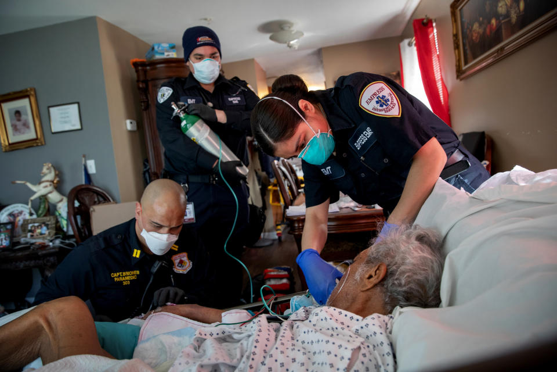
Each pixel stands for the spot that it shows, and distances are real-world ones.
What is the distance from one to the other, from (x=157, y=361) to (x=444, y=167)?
1178 millimetres

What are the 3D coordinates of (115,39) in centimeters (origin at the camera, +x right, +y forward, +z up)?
(-172, 341, 154)

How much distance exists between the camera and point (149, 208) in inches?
58.2

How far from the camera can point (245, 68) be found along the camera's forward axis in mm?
5523

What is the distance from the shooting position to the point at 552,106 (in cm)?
192

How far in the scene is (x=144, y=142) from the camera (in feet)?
12.2

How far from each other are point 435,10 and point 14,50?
440cm

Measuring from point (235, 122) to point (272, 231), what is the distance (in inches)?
119

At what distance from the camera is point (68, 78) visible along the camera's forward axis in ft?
10.4

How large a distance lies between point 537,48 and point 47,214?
4.12 metres

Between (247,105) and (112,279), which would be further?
(247,105)

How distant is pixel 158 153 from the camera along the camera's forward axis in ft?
11.7

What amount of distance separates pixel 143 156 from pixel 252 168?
160 cm

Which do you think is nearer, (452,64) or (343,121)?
(343,121)

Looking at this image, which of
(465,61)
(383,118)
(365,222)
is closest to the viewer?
(383,118)

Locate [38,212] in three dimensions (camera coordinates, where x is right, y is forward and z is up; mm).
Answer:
(-2247, 3025, -247)

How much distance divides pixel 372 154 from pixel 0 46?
3.92 meters

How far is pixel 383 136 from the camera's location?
3.55 feet

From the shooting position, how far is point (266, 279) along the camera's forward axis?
7.63 ft

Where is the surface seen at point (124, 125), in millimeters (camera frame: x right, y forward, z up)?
(-1622, 3400, 632)

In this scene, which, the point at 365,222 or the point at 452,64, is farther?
the point at 452,64

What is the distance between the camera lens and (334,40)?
5.21m

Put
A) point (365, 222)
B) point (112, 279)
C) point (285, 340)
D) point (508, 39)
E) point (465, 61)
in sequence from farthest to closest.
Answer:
1. point (465, 61)
2. point (508, 39)
3. point (365, 222)
4. point (112, 279)
5. point (285, 340)
